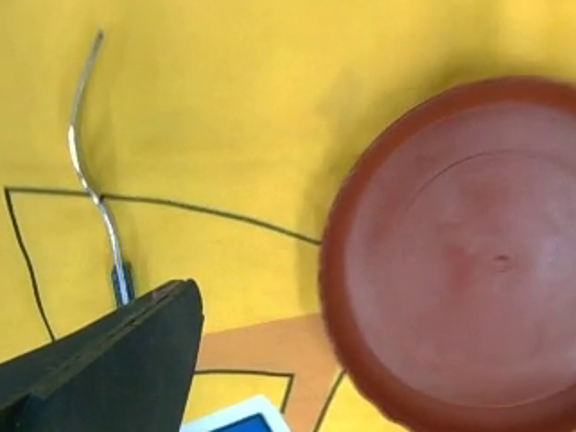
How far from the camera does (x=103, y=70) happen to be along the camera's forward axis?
1.019 ft

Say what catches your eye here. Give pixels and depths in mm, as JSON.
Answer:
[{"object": "plate", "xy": [503, 259], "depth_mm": 321}]

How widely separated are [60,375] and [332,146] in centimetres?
23.0

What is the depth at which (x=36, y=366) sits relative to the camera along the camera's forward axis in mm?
103

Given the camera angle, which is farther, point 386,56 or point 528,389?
point 528,389

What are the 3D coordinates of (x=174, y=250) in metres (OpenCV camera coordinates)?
(-0.050, 0.015, 0.327)

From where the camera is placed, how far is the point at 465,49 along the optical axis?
0.31m

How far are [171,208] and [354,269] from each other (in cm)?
8.6

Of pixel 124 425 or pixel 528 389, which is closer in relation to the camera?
pixel 124 425

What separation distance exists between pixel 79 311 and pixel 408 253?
15.1 cm

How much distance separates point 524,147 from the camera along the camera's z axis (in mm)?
308

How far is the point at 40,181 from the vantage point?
321 mm

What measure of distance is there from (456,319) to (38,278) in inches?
7.51

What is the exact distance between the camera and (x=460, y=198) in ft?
1.03

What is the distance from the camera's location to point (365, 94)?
0.31m

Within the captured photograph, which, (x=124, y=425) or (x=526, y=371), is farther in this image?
(x=526, y=371)

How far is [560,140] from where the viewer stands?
0.30 meters

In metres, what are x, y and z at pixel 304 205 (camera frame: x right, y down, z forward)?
(0.008, -0.005, 0.322)
